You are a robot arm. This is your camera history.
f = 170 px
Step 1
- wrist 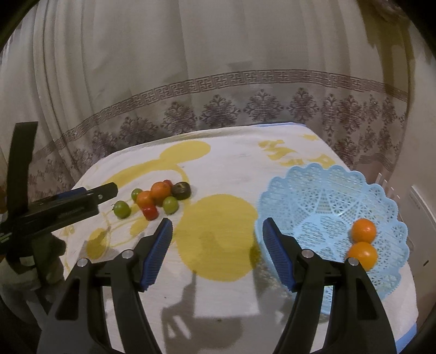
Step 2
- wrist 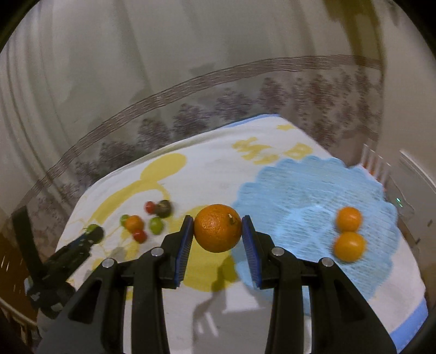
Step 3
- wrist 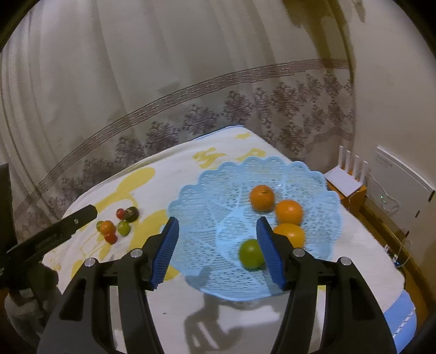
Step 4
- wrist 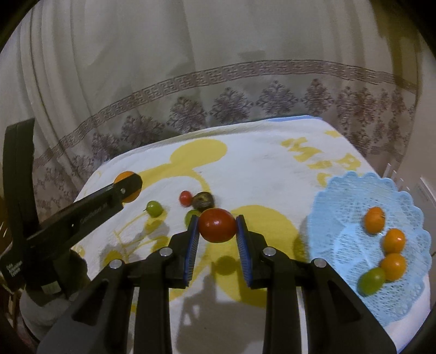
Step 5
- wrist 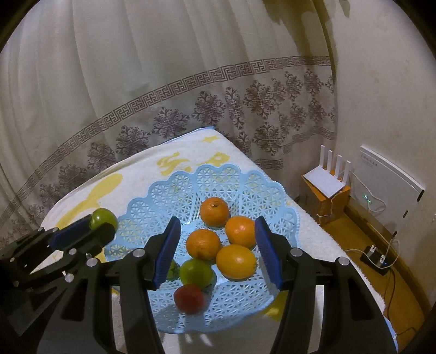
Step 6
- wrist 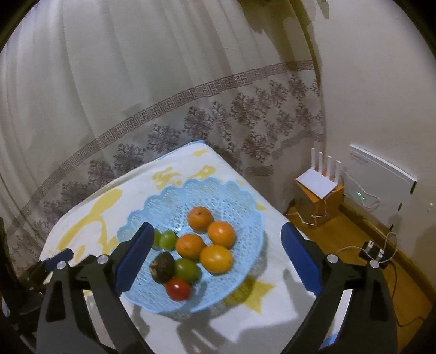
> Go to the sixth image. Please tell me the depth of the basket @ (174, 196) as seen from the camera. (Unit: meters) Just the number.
0.291
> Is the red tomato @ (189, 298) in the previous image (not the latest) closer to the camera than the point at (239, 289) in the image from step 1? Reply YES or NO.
YES
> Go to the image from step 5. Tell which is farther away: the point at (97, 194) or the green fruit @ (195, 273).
point at (97, 194)
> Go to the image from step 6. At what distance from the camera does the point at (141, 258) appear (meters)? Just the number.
0.091
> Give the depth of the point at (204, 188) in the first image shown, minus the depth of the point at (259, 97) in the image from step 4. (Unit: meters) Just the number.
-0.163
